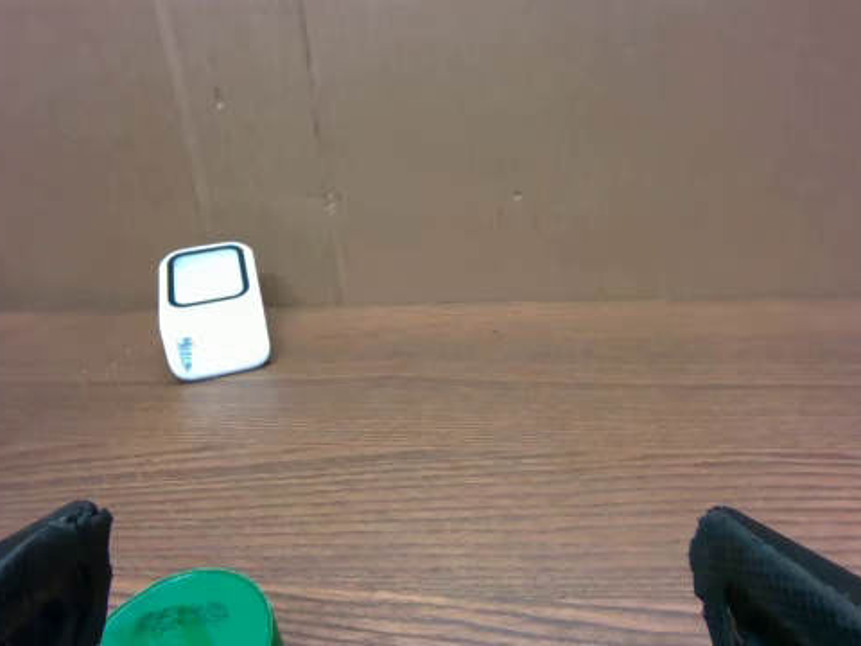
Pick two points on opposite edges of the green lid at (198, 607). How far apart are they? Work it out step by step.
Real span ≈ 5.5 cm
Opposite edges: (121, 607), (269, 607)
Span in the image = 269 - 121 = 148 px
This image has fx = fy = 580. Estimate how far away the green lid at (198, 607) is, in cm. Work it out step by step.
Distance from the camera = focal length · real span / span in the image = 580 · 5.5 / 148 = 21.6 cm
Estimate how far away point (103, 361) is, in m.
0.574
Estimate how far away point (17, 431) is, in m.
0.471
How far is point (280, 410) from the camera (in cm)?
47.3
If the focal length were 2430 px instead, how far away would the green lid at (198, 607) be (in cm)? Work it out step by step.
Distance from the camera = focal length · real span / span in the image = 2430 · 5.5 / 148 = 90.3 cm
